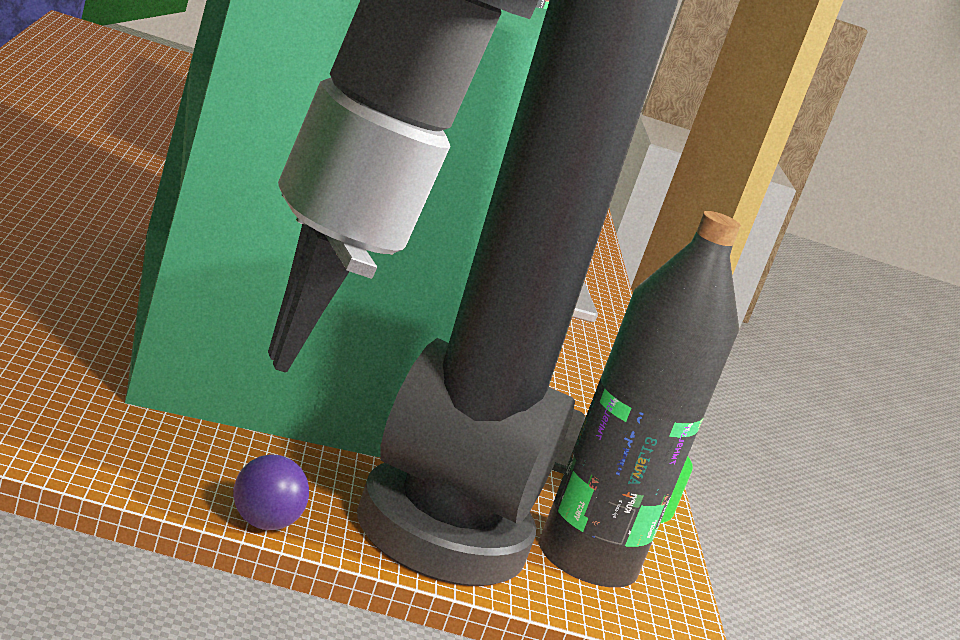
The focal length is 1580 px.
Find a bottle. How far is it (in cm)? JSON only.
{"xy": [646, 412], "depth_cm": 122.5}
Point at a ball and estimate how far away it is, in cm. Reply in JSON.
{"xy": [271, 492], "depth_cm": 116.5}
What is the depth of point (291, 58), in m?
1.214
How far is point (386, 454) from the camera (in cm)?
121.8
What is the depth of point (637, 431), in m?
1.231
